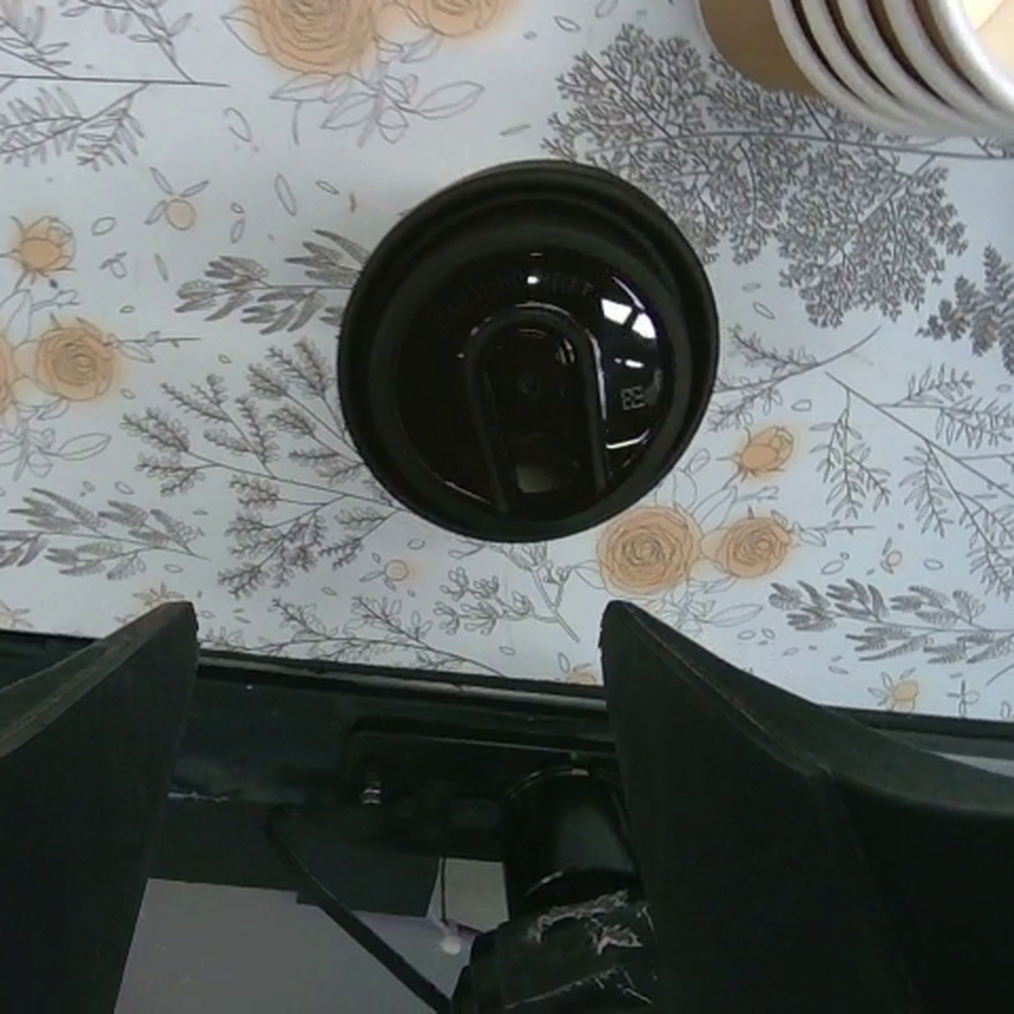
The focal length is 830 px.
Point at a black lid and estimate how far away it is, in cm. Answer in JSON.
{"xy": [527, 353], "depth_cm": 18.0}
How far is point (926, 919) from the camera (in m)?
0.058
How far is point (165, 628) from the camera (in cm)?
13.2
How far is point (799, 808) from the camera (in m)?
0.076
